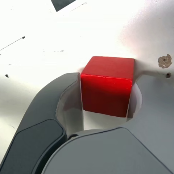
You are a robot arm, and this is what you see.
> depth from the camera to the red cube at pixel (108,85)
Depth: 11.0 cm.
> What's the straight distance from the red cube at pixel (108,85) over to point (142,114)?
About 4.2 cm.
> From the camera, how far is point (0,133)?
That's 32.3 cm.
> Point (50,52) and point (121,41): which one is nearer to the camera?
Point (121,41) is closest.
